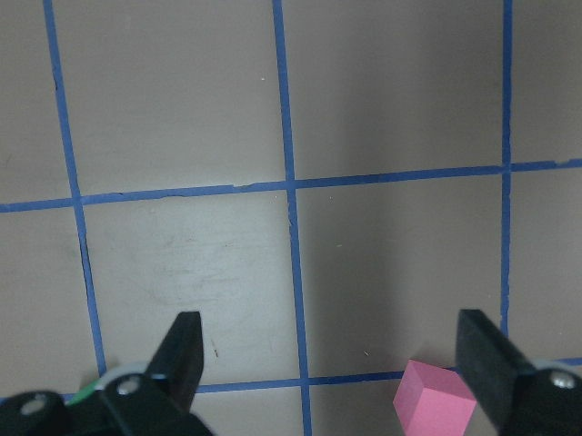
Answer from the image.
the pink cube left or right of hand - Right.
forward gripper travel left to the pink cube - 25 centimetres.
